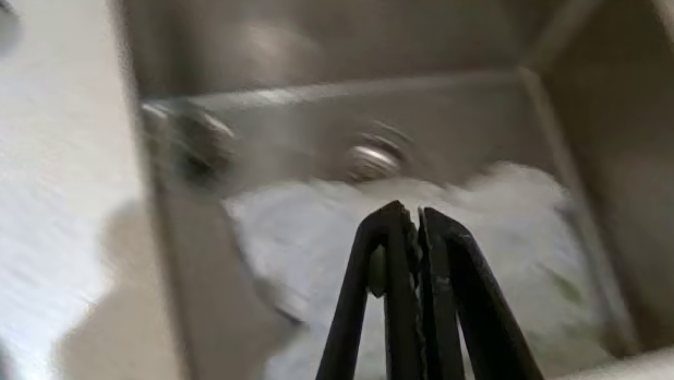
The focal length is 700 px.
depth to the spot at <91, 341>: 43.6 centimetres
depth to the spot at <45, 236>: 46.3 centimetres
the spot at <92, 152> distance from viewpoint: 49.6 centimetres
